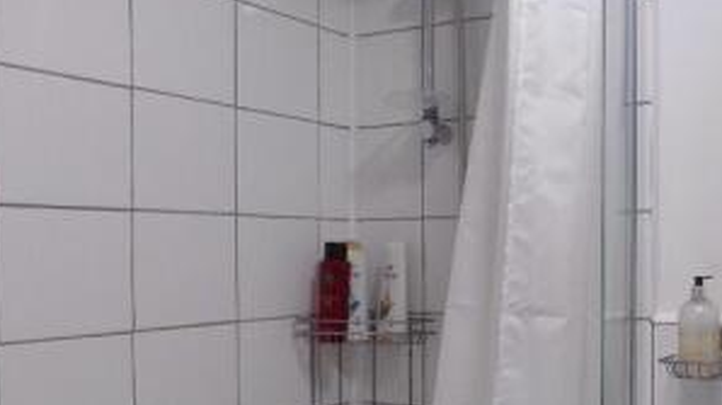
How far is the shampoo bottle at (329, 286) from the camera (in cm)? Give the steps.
Edges: (333, 241), (330, 342)
Actual size ≈ 21.2 cm
Size in pixels = √((333 − 330)² + (342 − 241)²) = 101 px
Focal length ≈ 940 px
Depth = focal length × actual size ÷ size in pixels = 940 × 21.2 ÷ 101 = 197.3 cm
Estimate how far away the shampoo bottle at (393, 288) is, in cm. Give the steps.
Edges: (392, 242), (391, 335)
Actual size ≈ 19.8 cm
Size in pixels = √((392 − 391)² + (335 − 242)²) = 93 px
Depth = focal length × actual size ÷ size in pixels = 940 × 19.8 ÷ 93 = 200.1 cm
